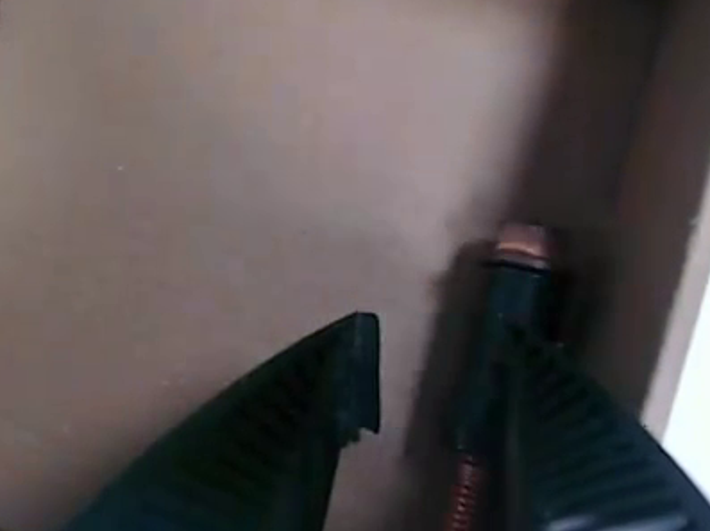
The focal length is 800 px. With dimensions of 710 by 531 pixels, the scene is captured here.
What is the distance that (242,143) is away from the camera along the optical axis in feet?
0.556

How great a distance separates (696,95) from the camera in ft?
0.421

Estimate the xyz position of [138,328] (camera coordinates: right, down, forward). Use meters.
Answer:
(-0.042, 0.012, 0.165)

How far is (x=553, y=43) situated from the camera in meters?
0.167

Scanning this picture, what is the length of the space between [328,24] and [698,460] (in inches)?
4.62

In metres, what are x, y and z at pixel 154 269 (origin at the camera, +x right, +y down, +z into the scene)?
(-0.040, 0.001, 0.167)

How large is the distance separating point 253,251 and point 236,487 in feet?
0.247

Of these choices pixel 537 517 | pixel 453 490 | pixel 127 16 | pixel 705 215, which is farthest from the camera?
pixel 127 16

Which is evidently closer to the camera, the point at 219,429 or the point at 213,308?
the point at 219,429

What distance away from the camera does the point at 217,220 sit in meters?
0.167

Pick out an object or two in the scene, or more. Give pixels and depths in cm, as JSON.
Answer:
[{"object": "box", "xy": [236, 120], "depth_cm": 17.0}]

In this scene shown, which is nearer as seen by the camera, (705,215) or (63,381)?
(705,215)

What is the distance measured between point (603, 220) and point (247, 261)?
7.2cm

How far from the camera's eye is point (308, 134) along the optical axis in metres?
0.169

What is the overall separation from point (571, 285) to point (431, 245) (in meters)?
0.029

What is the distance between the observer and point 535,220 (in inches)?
6.33

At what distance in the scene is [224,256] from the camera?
166 mm

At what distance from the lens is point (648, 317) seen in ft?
0.385
